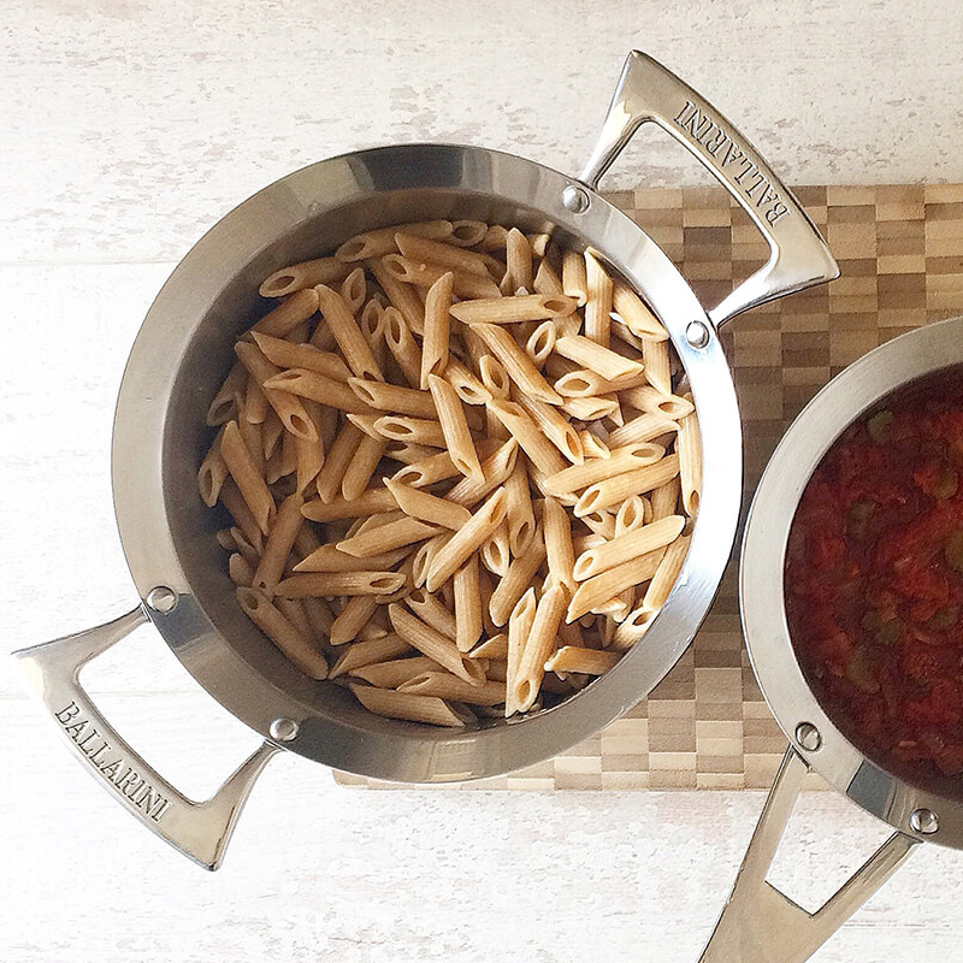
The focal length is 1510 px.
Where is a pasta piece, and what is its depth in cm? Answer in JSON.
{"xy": [537, 647], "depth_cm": 58.8}
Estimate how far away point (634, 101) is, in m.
0.558
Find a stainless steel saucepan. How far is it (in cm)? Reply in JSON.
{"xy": [204, 359], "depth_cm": 58.9}
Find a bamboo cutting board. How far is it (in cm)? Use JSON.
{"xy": [803, 354], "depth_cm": 62.2}
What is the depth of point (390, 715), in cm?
59.9
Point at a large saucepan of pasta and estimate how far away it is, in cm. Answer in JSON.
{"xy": [431, 458], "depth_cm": 60.4}
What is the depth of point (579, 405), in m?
0.596
